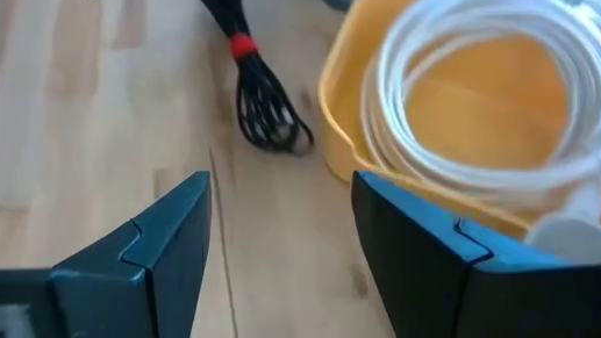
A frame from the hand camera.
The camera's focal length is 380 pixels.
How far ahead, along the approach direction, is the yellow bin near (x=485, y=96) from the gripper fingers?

19.3 cm

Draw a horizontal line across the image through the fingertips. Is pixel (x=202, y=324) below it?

Yes

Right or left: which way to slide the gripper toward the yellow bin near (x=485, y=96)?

Right

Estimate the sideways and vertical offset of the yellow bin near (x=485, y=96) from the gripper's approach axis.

Right by 17.2 cm / down by 2.7 cm

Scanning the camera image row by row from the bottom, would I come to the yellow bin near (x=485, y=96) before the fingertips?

No

